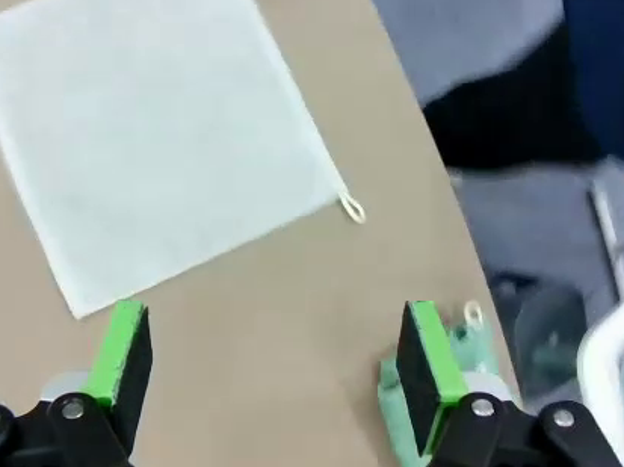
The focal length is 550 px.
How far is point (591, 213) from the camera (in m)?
1.83
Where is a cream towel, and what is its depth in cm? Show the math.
Position in the image: (153, 115)
Endpoints: (11, 177), (284, 60)
Size in pixels = √((284 − 11)² + (177 − 60)²) = 297 px
Actual size ≈ 34.1 cm
Distance = focal length × actual size / size in pixels = 550 × 34.1 / 297 = 63.1 cm
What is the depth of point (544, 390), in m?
1.19
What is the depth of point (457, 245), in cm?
66.4
